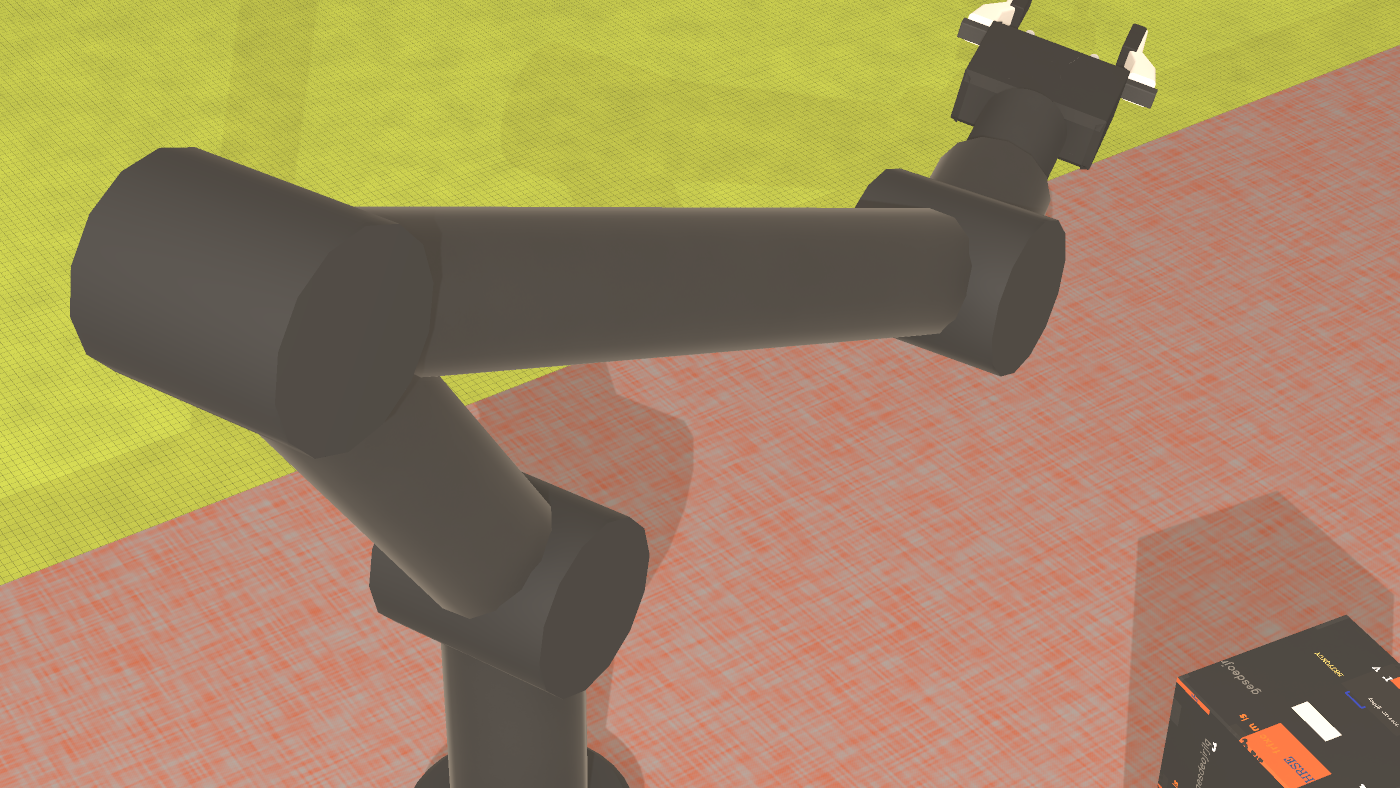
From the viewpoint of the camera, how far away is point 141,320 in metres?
0.686

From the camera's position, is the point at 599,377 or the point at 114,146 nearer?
the point at 599,377

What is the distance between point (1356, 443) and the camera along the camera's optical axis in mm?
1246

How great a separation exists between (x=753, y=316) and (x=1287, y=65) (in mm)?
2658

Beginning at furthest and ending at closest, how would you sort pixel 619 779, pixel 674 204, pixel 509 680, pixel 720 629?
pixel 674 204, pixel 720 629, pixel 619 779, pixel 509 680

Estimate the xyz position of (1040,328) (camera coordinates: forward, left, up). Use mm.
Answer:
(1068, -152, 29)

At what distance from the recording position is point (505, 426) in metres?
1.245

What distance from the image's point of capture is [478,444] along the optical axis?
803 mm

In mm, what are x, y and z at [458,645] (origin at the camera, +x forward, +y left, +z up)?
(888, 90, -93)

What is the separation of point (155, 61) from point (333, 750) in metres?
2.439

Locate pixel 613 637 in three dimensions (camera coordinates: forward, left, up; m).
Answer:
(0.908, 0.033, -0.092)

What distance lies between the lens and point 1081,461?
1.229 metres

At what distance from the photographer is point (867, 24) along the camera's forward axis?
346.0 centimetres

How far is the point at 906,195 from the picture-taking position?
104.1 centimetres

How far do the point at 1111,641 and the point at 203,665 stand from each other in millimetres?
421

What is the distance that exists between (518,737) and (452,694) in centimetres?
3.0

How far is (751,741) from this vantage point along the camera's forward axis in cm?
106.1

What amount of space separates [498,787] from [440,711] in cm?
14.5

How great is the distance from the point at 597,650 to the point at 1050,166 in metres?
0.363

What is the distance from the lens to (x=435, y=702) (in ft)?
3.537

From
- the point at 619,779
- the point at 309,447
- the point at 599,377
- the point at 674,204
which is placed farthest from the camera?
the point at 674,204

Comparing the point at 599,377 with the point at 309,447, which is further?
the point at 599,377
